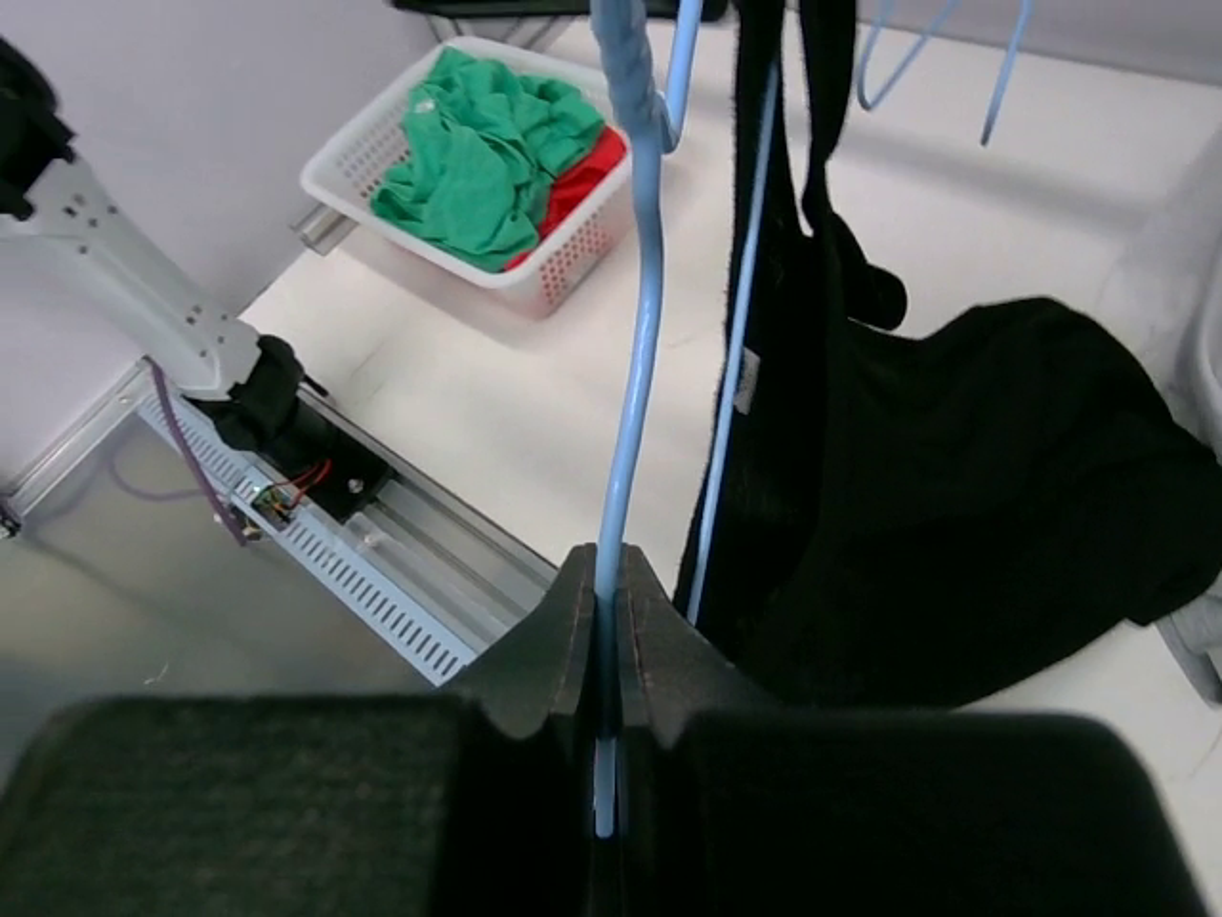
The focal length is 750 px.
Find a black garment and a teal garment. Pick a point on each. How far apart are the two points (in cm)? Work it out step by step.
Black garment: pixel (951, 505), depth ≈ 52.8 cm
Teal garment: pixel (493, 134), depth ≈ 71.4 cm
Difference in the image plane ≈ 49.8 cm
Depth difference = 71.4 - 52.8 = 18.6 cm
Straight-line distance = √(difference in the image plane² + depth difference²) = √(49.8² + 18.6²) = 53.2 cm
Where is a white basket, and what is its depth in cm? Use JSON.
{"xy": [346, 170], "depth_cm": 81.8}
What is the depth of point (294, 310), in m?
0.853
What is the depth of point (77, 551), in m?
0.761
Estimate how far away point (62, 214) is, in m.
0.449
